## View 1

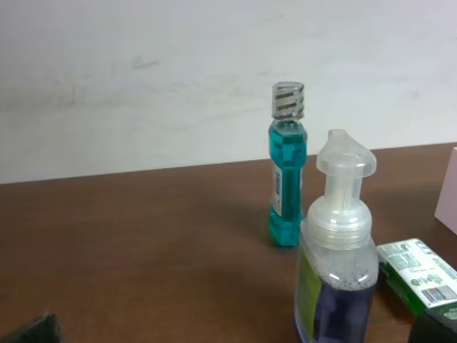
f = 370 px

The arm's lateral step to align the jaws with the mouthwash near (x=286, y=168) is 4.6 centimeters to the right.
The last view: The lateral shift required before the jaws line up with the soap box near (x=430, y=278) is 17.1 centimeters to the right.
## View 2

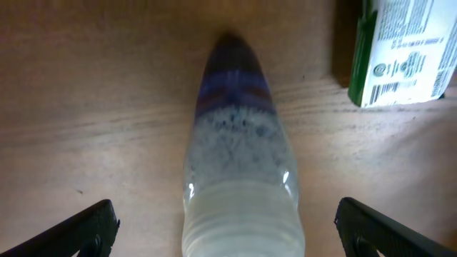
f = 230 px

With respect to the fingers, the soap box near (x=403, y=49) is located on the right.
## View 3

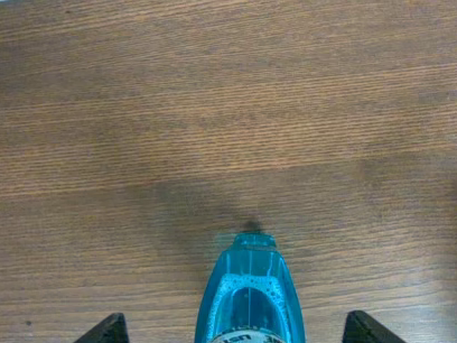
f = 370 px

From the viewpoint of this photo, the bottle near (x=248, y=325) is 10.7 centimeters away.
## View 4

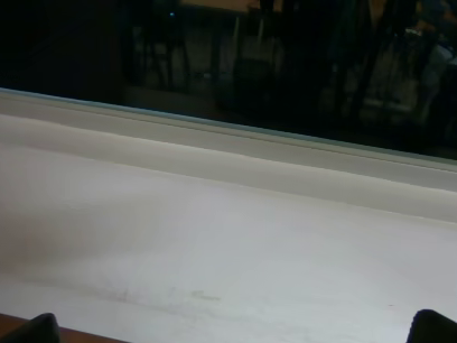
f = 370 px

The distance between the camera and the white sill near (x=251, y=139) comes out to 33.6 centimeters.
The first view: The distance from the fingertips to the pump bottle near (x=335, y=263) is 14.9 centimeters.
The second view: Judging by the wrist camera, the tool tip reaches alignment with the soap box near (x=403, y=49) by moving up.
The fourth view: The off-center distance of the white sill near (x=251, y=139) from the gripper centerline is 1.0 centimeters to the right.
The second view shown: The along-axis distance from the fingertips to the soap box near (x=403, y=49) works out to 7.0 centimeters.
